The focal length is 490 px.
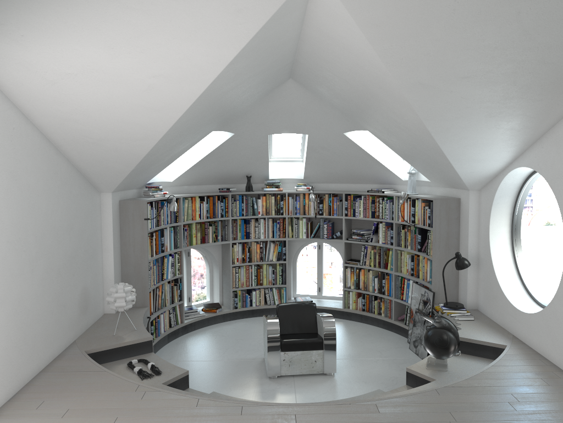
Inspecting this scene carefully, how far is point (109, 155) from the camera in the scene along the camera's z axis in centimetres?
484

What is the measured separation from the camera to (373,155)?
6.97 metres

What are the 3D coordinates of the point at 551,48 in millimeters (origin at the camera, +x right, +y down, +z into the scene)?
(1830, -1007, 3308)

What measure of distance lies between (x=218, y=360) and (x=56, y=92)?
3924 millimetres

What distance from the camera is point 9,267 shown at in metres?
3.80

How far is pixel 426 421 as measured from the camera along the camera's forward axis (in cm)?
343

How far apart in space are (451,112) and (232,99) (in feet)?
6.88

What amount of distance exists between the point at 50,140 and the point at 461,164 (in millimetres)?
4105

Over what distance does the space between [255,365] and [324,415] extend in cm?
267

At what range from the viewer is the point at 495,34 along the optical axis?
316cm

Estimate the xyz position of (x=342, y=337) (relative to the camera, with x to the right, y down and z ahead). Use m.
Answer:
(0.88, 2.03, 7.02)

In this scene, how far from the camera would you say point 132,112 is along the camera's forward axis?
13.3ft

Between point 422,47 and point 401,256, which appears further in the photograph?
point 401,256

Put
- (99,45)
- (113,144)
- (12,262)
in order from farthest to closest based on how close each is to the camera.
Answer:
(113,144), (12,262), (99,45)

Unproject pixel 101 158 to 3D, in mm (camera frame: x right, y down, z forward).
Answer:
(-1819, -383, 4923)

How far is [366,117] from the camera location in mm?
5489

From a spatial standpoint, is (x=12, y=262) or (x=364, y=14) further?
(x=12, y=262)

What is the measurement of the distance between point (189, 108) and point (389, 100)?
1.73m

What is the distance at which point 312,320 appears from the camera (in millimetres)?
6175

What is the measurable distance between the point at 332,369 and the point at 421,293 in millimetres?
1658

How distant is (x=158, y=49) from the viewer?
3264 millimetres

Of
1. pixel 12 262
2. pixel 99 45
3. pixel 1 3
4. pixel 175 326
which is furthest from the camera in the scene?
pixel 175 326

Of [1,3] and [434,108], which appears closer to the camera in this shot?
[1,3]
